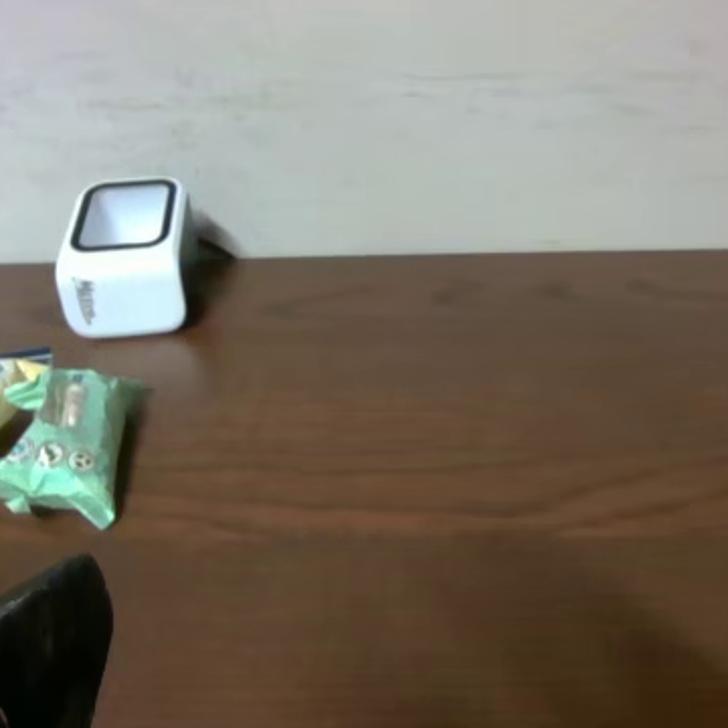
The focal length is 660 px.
left or right for the green packet near column 55, row 474
Left.
Is the gripper going to be short of the green packet near column 55, row 474 even after moving 10 cm in the direction it points? Write 1 for yes and 0 for no.
1
